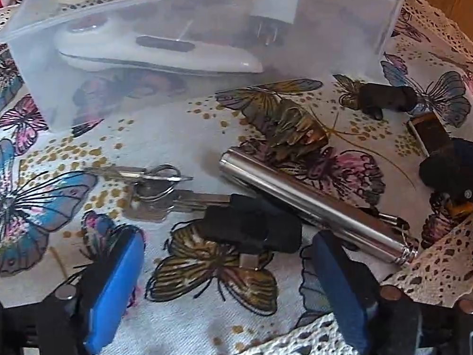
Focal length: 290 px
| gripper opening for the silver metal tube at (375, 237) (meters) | 0.015 |
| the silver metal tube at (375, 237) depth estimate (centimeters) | 11.5 |
